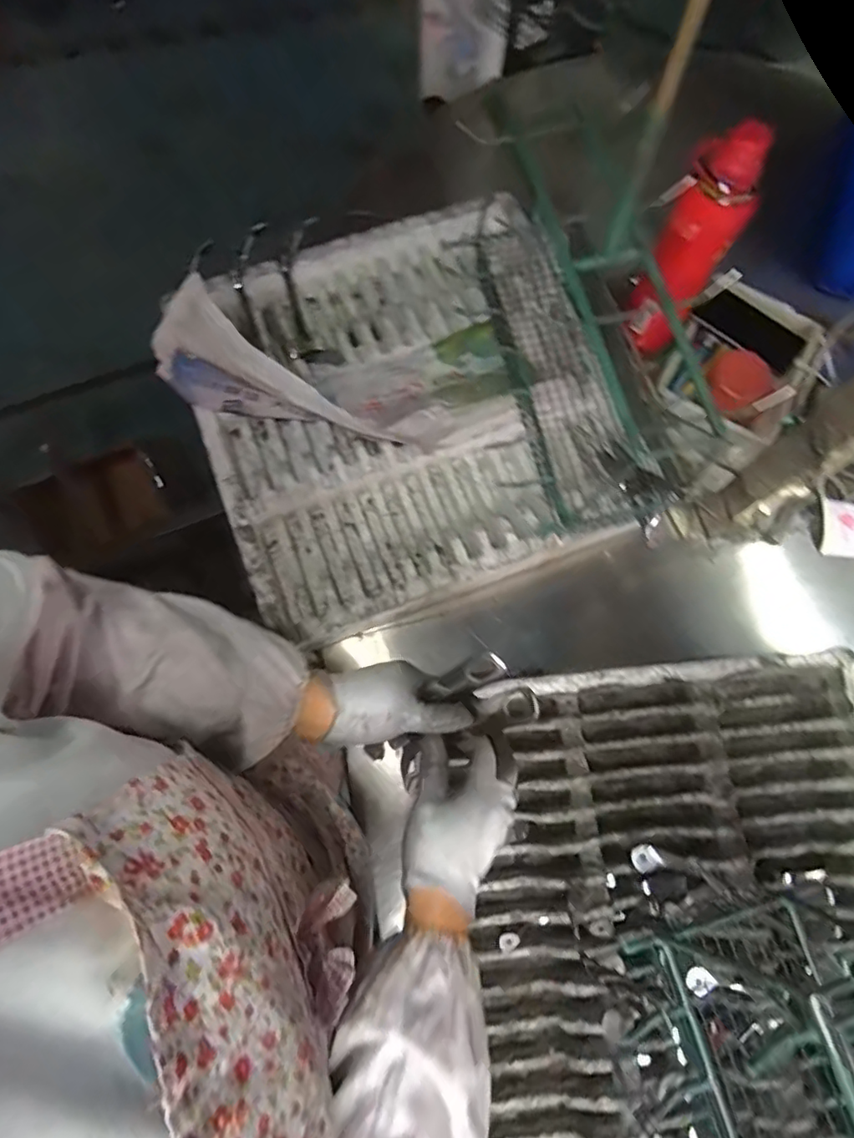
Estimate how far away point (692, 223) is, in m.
0.705
